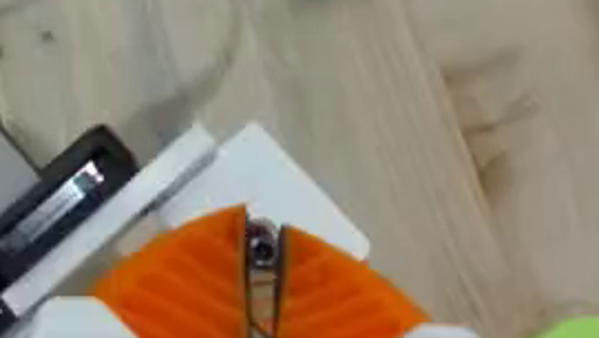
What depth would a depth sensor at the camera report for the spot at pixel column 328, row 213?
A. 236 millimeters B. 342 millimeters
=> A. 236 millimeters
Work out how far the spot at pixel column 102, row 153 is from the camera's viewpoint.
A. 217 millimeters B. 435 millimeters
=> A. 217 millimeters
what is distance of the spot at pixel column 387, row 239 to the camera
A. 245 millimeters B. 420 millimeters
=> B. 420 millimeters
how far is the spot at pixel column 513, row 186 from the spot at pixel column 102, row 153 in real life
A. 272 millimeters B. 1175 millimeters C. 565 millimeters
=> A. 272 millimeters
